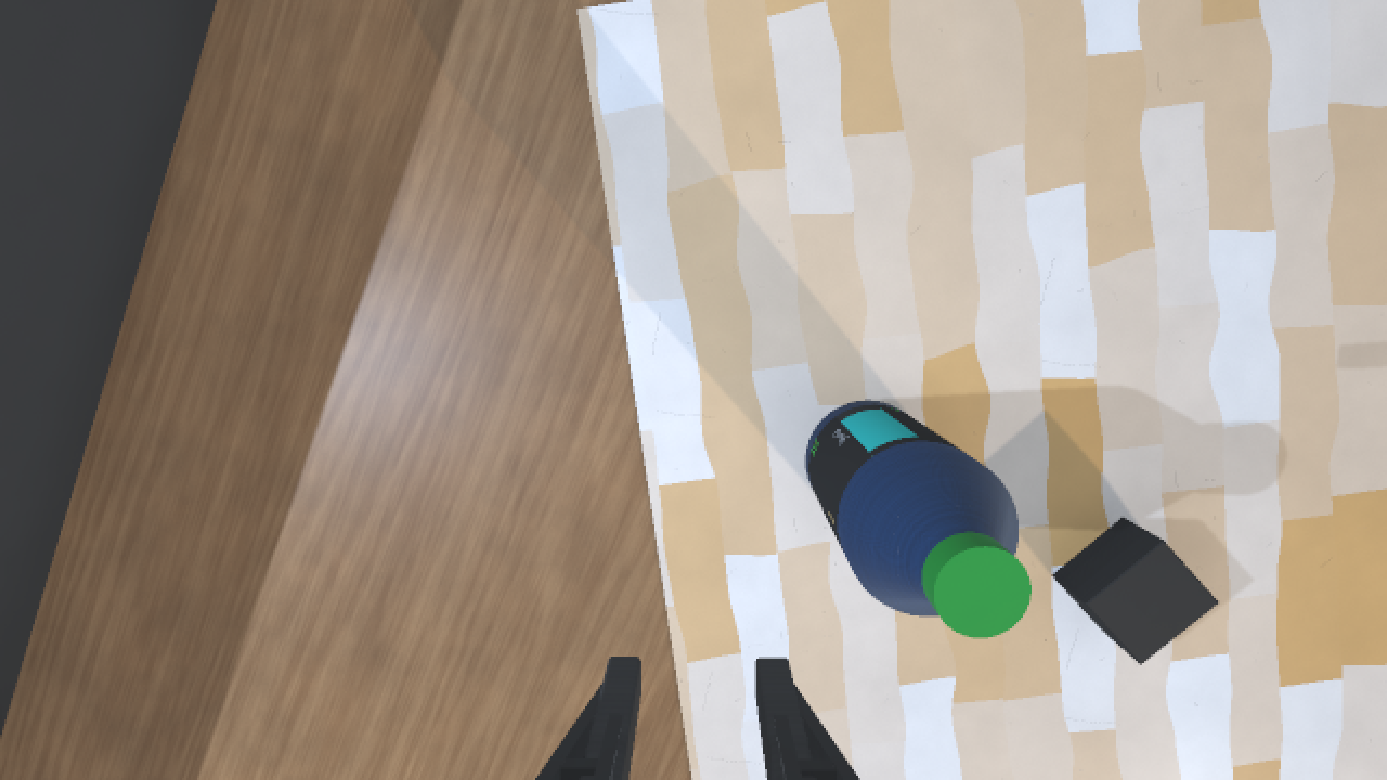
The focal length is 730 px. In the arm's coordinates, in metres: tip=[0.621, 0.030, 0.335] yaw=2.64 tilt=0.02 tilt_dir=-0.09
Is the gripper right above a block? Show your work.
Block: pixel (1134, 588)
Where the gripper would land: (707, 403)
Gap right in the image ~ 0.215 m
Gap up in the image ~ -0.086 m
Image right, in the arm's axes = (cos(yaw), sin(yaw)) = (cos(2.64), sin(2.64)) = (-0.877, 0.481)
Image up, in the arm's axes = (-sin(yaw), cos(yaw)) = (-0.481, -0.877)
Move = gap right * image right + gap up * image up = 0.215 * (-0.877, 0.481) + (-0.086) * (-0.481, -0.877) = (-0.147, 0.179) m
Goal = tip + move = (0.621, 0.030) + (-0.147, 0.179) = (0.474, 0.209) m
Length of the move = sqrt((-0.147)**2 + 0.179**2) = 0.232 m
Lined up (within 0.02 m)? 0.232 >= 0.02, so no
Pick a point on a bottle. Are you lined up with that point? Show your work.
Bottle: pixel (919, 518)
Where the gripper would land: (707, 403)
Gap right in the image ~ 0.075 m
Gap up in the image ~ -0.016 m
Image right, in the arm's axes = (cos(yaw), sin(yaw)) = (cos(2.64), sin(2.64)) = (-0.877, 0.481)
Image up, in the arm's axes = (-sin(yaw), cos(yaw)) = (-0.481, -0.877)
Move = gap right * image right + gap up * image up = 0.075 * (-0.877, 0.481) + (-0.016) * (-0.481, -0.877) = (-0.058, 0.050) m
Goal = tip + move = (0.621, 0.030) + (-0.058, 0.050) = (0.563, 0.080) m
Length of the move = sqrt((-0.058)**2 + 0.050**2) = 0.077 m
Lined up (within 0.02 m)? 0.077 >= 0.02, so no
